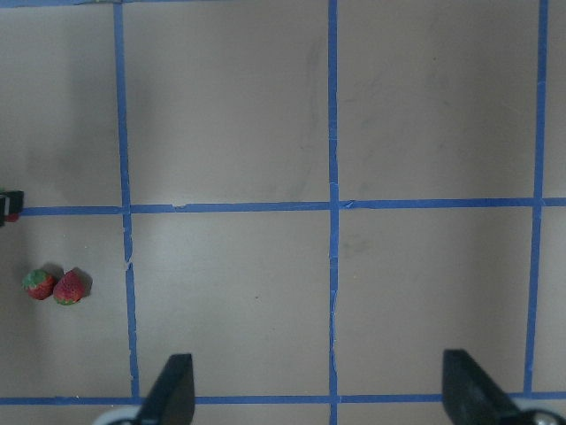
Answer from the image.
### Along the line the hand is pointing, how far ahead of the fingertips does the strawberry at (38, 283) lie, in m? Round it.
0.29

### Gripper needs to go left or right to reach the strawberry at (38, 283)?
left

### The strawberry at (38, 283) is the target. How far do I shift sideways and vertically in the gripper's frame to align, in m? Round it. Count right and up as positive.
-0.29, -0.05

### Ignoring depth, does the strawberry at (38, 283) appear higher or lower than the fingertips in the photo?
higher

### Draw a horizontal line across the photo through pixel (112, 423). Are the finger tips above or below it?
above

